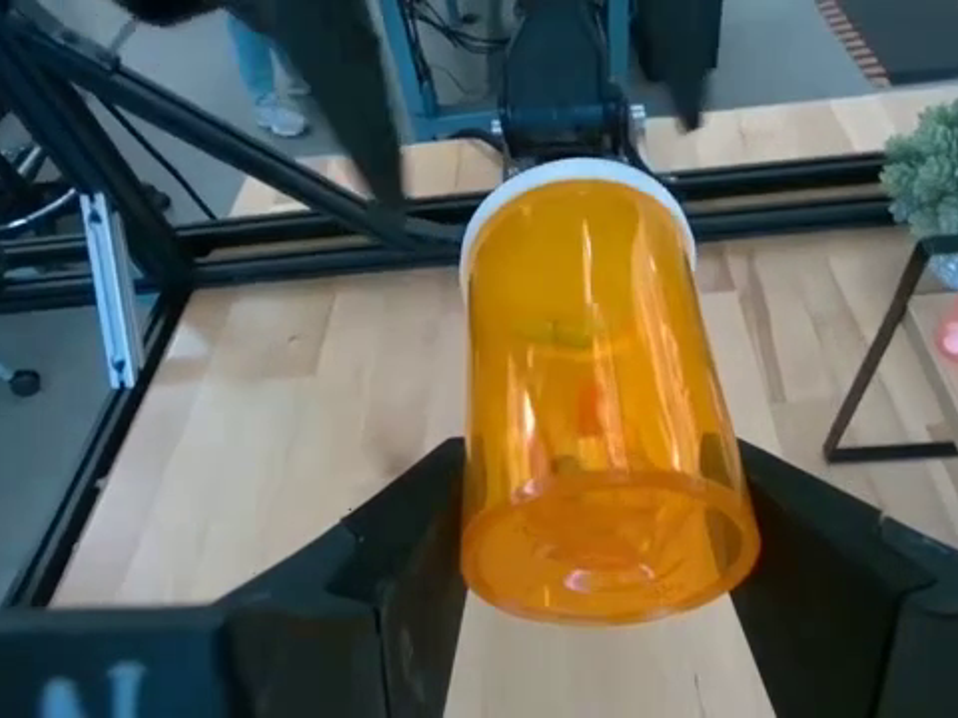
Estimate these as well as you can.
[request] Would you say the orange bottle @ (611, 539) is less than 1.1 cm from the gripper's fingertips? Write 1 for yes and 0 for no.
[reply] 0
